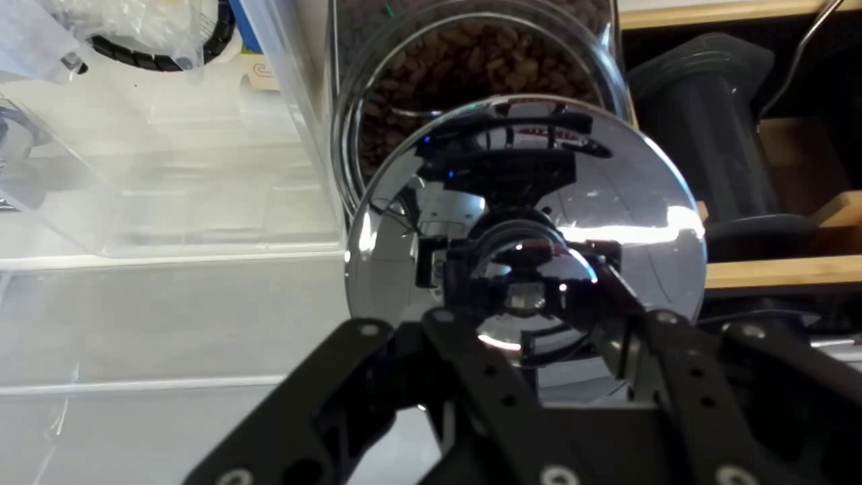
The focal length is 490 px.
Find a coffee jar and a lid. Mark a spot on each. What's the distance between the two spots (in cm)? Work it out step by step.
Coffee jar: pixel (465, 51), depth ≈ 21.6 cm
Lid: pixel (615, 196), depth ≈ 17.0 cm
Offset in the image plane ≈ 8.3 cm
Depth offset = 21.6 - 17.0 = 4.6 cm
Straight-line distance = √(offset in the image plane² + depth offset²) = √(8.3² + 4.6²) = 9.5 cm
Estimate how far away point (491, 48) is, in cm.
21.5
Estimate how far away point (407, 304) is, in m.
0.181
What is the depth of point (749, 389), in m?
0.116
